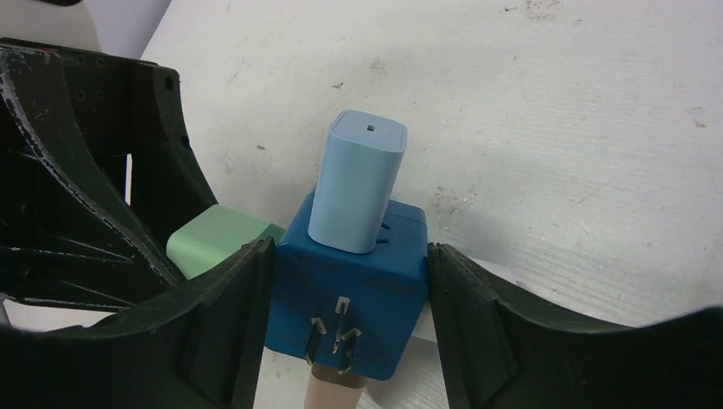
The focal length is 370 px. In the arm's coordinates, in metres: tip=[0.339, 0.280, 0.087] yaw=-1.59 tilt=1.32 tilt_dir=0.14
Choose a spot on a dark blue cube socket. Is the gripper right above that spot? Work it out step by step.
Dark blue cube socket: pixel (322, 273)
Spot straight below the gripper: (351, 249)
Error right in the image ~ -0.004 m
Error up in the image ~ -0.011 m
Image right, in the arm's axes = (cos(yaw), sin(yaw)) = (cos(-1.59), sin(-1.59)) = (-0.019, -1.000)
Image up, in the arm's axes = (-sin(yaw), cos(yaw)) = (1.000, -0.019)
Move = error right * image right + error up * image up = -0.004 * (-0.019, -1.000) + (-0.011) * (1.000, -0.019) = (-0.011, 0.004) m
Goal = tip + move = (0.339, 0.280) + (-0.011, 0.004) = (0.328, 0.284) m
Distance to move = sqrt((-0.011)**2 + 0.004**2) = 0.012 m
Lined up (within 0.02 m)? 0.012 < 0.02, so yes
